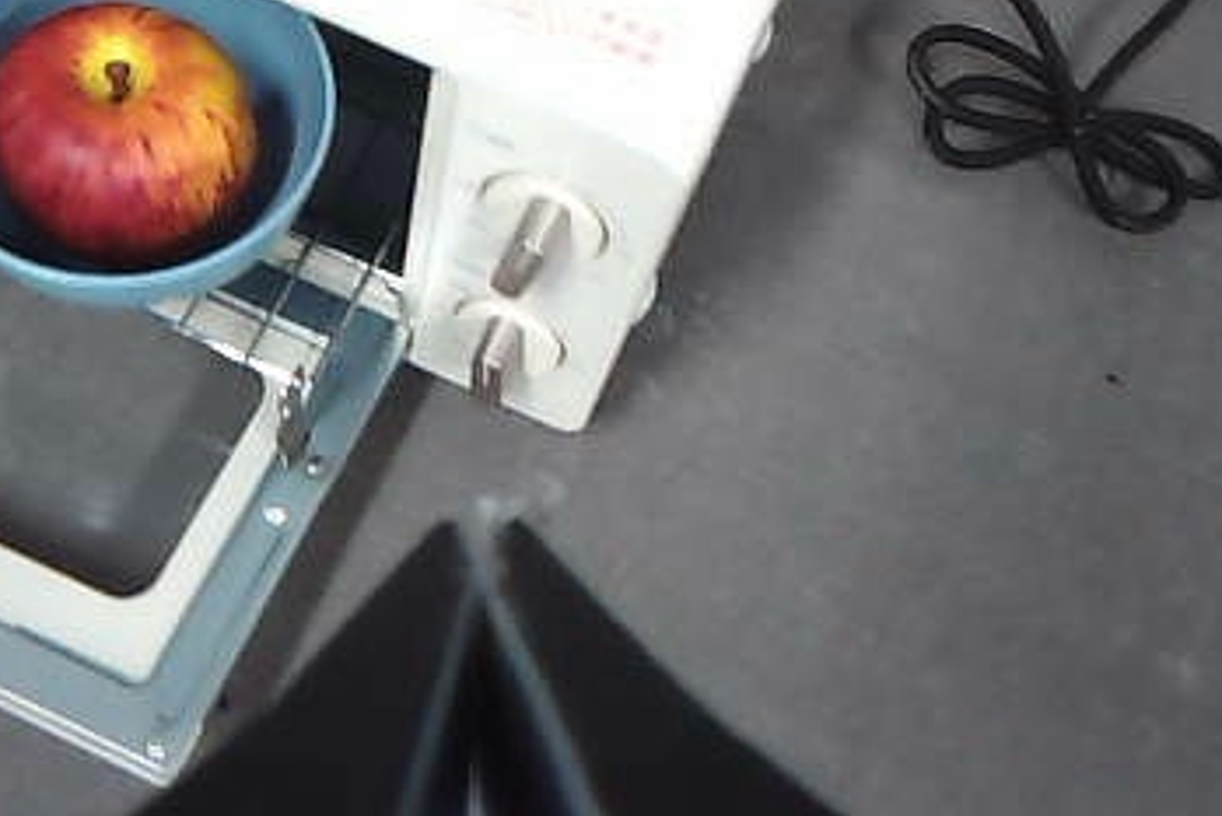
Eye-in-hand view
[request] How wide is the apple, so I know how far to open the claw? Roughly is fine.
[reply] I'd estimate 7 centimetres.
